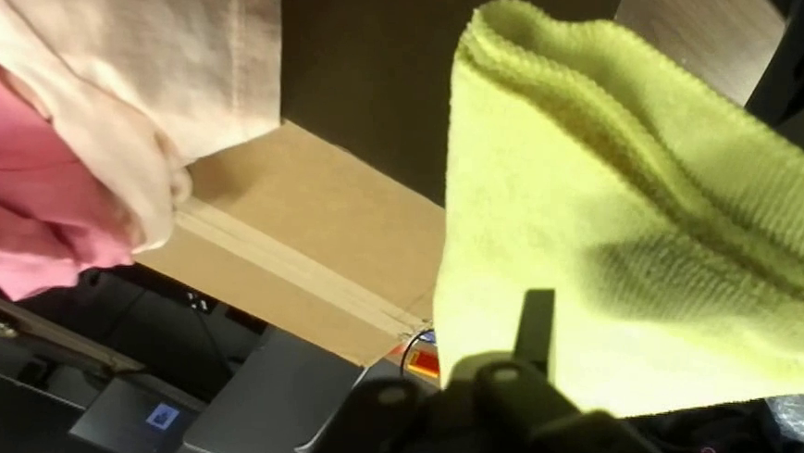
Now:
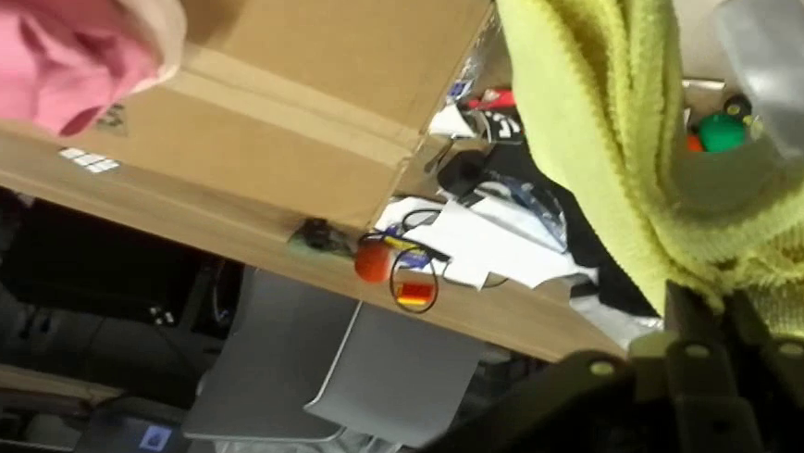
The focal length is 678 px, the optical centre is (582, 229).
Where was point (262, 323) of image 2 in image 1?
[277, 352]
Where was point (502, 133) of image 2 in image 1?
hidden
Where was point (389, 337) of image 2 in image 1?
hidden
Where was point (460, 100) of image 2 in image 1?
hidden
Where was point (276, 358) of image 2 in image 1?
[281, 391]
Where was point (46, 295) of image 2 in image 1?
hidden
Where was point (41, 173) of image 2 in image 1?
hidden
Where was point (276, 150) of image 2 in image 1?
[277, 291]
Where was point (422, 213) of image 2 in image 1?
hidden
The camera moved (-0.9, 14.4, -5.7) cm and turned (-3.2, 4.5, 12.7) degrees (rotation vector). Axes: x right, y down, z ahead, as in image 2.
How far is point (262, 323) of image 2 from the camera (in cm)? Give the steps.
Same point in image 1: (277, 352)
Lens distortion: small
Without the rotation = (277, 352) rotated by (3.2, -4.5, -12.7) degrees = (247, 389)
Shift in y = 389 - 323 = 66 px
Pixels from centre = 389 - 229 = 160 px
Depth = (focal length * move down - pixels from centre * move ahead) / shift = (678 * 14.4 - 160 * (-5.7)) / 66 = (9763.2 - (-912)) / 66 = 10675.2 / 66 = 161.7 cm
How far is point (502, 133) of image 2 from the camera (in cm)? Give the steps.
Same point in image 1: hidden, so can't triangulate
Depth by eye ~ 93.9 cm
